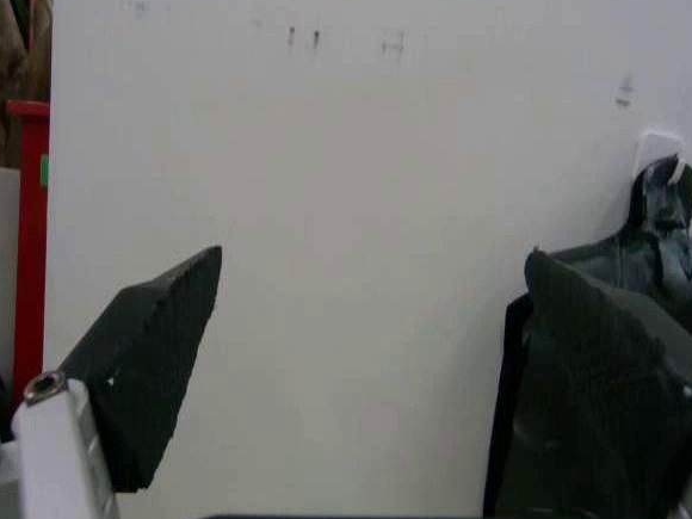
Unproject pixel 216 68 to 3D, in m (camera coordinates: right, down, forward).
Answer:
(-0.160, -0.177, 0.477)

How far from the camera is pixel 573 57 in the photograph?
0.466 meters

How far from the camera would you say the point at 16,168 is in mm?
759

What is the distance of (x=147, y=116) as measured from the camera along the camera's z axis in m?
0.484

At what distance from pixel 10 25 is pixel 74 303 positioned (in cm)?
62.4

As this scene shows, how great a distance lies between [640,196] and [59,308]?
73.4 cm

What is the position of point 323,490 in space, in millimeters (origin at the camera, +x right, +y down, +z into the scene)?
(-29, 233, 518)

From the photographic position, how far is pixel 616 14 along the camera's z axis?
0.460m

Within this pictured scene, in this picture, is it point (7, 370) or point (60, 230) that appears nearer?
point (60, 230)

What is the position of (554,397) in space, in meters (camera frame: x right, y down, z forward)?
(0.246, 0.122, 0.458)

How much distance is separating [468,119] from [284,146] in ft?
0.745

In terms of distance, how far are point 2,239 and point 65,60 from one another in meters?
0.369

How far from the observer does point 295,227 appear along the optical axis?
491 mm

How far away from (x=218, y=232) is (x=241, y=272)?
4.8 centimetres

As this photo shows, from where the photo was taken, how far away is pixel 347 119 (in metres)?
0.479

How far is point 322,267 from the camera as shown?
49.4cm

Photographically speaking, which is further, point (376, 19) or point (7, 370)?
point (7, 370)

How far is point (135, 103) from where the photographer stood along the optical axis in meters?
0.483

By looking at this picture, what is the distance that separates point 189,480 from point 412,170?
430mm

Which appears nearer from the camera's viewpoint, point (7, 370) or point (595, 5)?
point (595, 5)

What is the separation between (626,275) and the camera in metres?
0.434
